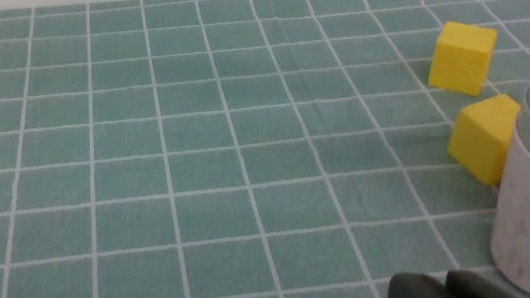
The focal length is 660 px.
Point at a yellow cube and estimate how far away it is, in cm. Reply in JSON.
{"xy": [463, 49], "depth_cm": 48.9}
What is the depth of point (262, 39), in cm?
59.1
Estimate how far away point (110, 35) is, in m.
0.609
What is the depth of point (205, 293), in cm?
36.5
